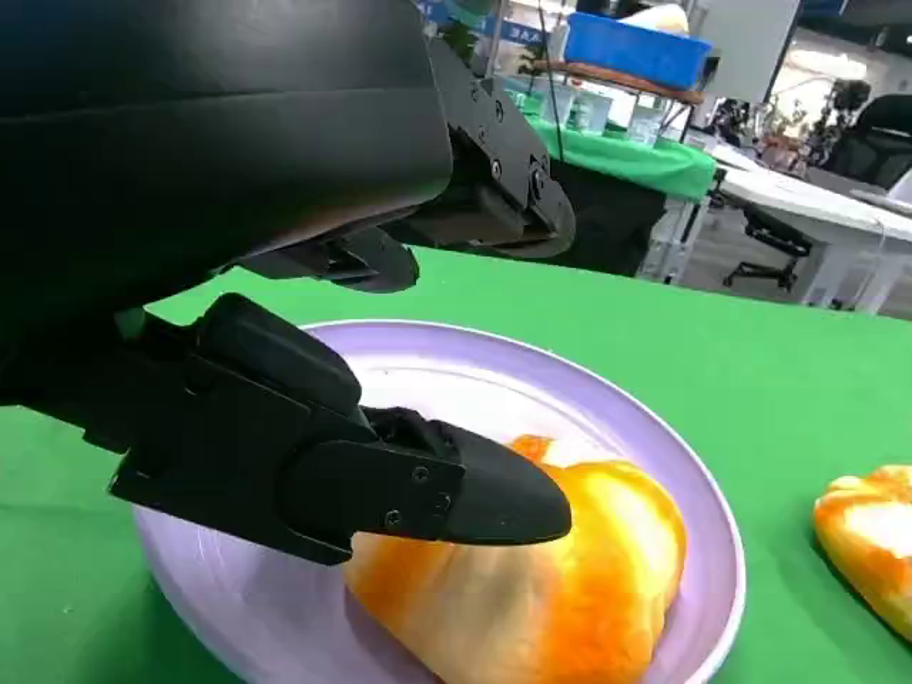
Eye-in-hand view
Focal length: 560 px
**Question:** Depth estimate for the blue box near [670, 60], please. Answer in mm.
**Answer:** 920 millimetres

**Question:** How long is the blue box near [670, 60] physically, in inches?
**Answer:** 9.2 inches

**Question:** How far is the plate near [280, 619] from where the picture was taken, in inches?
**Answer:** 5.9 inches

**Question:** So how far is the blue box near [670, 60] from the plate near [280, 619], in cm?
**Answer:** 102.2 centimetres

